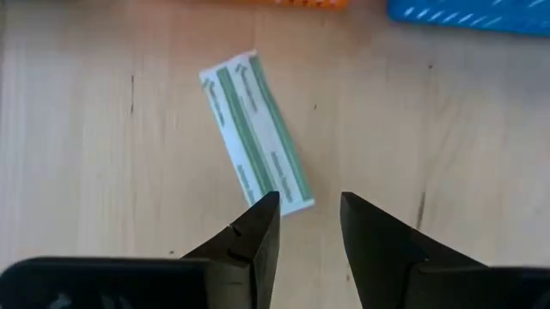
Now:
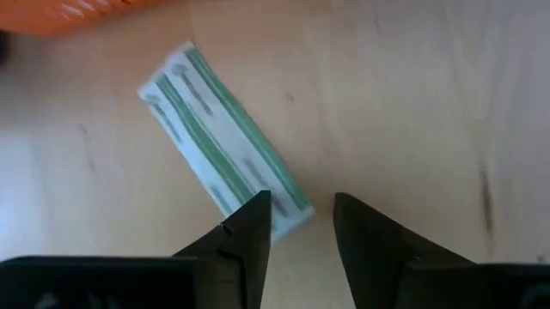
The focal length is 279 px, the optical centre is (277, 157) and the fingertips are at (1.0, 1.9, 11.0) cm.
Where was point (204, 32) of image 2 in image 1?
[265, 42]
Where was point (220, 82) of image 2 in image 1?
[269, 90]
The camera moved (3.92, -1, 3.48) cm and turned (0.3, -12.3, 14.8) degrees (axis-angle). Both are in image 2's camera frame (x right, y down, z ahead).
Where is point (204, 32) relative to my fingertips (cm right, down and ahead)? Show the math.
In image 1: (265, 42)
Lens distortion: small
Corrected for the turn = (265, 42) rotated by (-0.3, 12.3, -14.8) degrees = (296, 43)
Parallax in x = 296 - 204 = 92 px
Pixels from centre = 296 - 277 = 19 px
Depth = (focal length × move right - pixels from centre × move ahead) / parallax = (279 × 3.92 - 19 × 3.48) / 92 = (1093.68 - 66.12) / 92 = 1027.56 / 92 = 11.2 cm
Right of the camera = (x - centre x) × depth / focal length = (204 - 277) × 11.2 / 279 = -2.9 cm
Down from the camera = (y - centre y) × depth / focal length = (32 - 157) × 11.2 / 279 = -5.0 cm
Offset = (right, down, depth) - fingertips = (-2.9, -5.0, 11.2) - (1.0, 1.9, 11.0) = (-3.9, -6.9, 0.2) cm
Between the fingers? no
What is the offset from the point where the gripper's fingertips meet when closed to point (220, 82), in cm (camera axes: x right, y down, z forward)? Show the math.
In image 1: (269, 90)
Lens distortion: small
Corrected for the turn = (269, 90) rotated by (-0.3, 12.3, -14.8) degrees = (312, 87)
Parallax in x = 312 - 220 = 92 px
Pixels from centre = 312 - 277 = 35 px
Depth = (focal length × move right - pixels from centre × move ahead) / parallax = (279 × 3.92 - 35 × 3.48) / 92 = (1093.68 - 121.8) / 92 = 971.88 / 92 = 10.6 cm
Right of the camera = (x - centre x) × depth / focal length = (220 - 277) × 10.6 / 279 = -2.2 cm
Down from the camera = (y - centre y) × depth / focal length = (82 - 157) × 10.6 / 279 = -2.8 cm
Offset = (right, down, depth) - fingertips = (-2.2, -2.8, 10.6) - (1.0, 1.9, 11.0) = (-3.2, -4.7, -0.4) cm
Between the fingers? no
